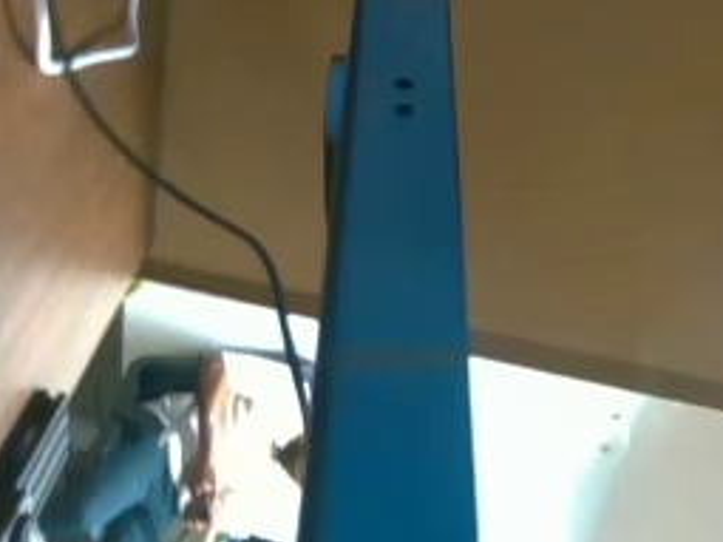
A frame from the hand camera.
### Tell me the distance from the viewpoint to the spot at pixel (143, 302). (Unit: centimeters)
around 287 centimeters

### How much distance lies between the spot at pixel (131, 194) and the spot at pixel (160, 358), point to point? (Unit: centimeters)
around 211 centimeters

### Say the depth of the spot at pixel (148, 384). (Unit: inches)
around 112 inches

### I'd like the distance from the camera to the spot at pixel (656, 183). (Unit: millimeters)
around 905 millimeters

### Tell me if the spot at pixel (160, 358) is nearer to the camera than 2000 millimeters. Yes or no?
no

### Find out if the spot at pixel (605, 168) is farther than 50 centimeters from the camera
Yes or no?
yes

